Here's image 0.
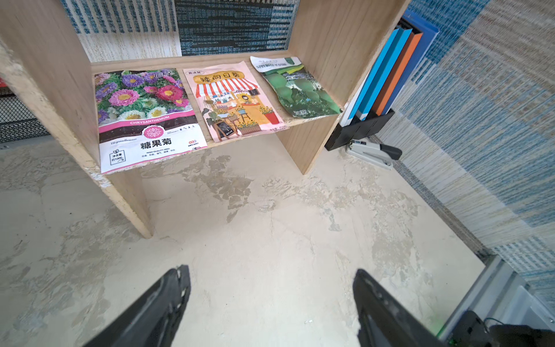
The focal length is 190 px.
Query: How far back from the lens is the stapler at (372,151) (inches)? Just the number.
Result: 23.1
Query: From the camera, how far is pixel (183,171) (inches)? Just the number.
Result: 18.3
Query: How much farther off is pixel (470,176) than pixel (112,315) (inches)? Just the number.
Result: 8.2
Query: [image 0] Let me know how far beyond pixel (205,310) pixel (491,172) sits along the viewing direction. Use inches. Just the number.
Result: 5.7
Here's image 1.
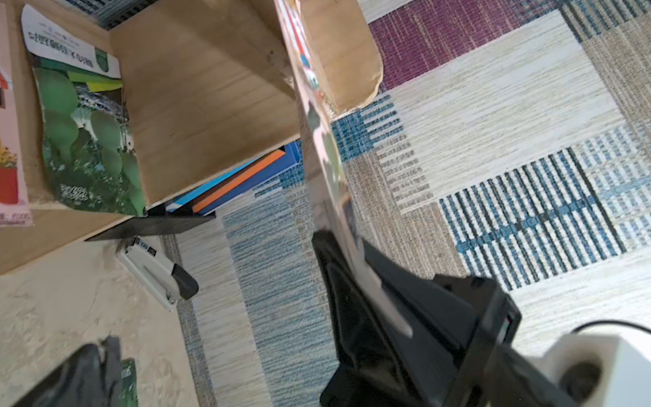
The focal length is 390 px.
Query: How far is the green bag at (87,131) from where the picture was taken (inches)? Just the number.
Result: 12.8
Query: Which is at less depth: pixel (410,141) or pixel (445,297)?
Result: pixel (445,297)
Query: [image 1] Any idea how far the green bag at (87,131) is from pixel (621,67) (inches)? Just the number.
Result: 28.8
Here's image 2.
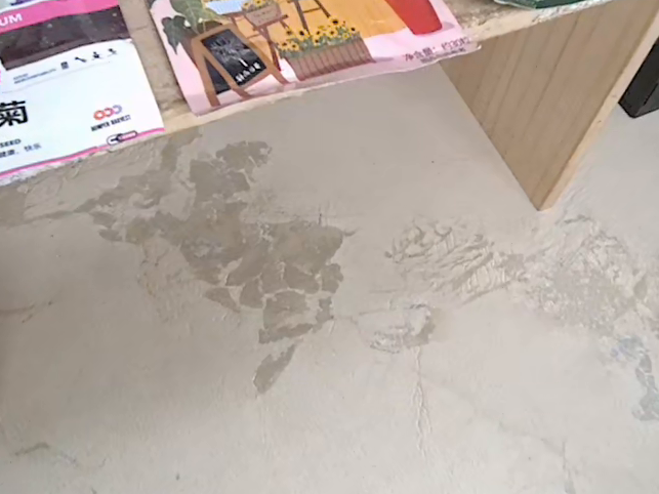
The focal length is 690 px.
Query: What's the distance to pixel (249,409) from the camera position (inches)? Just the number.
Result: 16.2
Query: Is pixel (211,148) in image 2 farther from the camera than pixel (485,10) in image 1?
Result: no
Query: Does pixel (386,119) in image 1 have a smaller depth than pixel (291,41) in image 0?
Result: no
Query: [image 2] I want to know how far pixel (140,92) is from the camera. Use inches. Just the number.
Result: 9.2
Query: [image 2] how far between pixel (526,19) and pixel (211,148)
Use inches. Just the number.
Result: 10.8
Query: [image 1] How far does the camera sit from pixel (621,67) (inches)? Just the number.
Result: 23.7
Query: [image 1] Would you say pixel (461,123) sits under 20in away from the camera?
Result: no
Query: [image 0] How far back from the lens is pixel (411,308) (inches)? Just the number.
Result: 15.5
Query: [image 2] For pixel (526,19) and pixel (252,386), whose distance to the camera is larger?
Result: pixel (252,386)
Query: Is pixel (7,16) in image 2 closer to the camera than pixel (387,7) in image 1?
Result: yes
